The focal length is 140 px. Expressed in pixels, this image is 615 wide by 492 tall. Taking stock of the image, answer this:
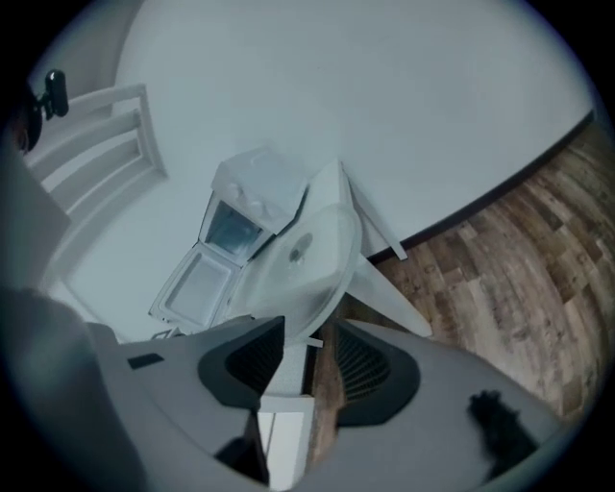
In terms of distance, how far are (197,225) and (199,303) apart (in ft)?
1.86

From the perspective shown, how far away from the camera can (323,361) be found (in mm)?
867

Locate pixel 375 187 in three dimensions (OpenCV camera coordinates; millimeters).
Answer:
(321, -273, 633)

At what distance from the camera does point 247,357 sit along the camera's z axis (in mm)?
62

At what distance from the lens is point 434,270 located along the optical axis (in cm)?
66.3

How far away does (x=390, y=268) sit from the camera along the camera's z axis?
2.974 ft

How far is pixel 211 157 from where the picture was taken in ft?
2.02

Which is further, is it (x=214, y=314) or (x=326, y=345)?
(x=326, y=345)

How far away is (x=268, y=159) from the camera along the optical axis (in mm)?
457

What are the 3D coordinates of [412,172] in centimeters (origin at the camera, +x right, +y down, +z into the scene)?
(48.0, -33.2, 54.1)

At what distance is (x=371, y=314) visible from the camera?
82.3 cm

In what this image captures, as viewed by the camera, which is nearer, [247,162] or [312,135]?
[247,162]

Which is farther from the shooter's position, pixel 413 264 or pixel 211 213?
pixel 413 264

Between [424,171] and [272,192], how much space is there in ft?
2.23

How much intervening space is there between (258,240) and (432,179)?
2.743ft

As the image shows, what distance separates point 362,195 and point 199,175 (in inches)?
36.65

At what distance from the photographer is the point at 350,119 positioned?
44.8cm

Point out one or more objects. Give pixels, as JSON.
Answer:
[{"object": "plate", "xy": [307, 254]}]
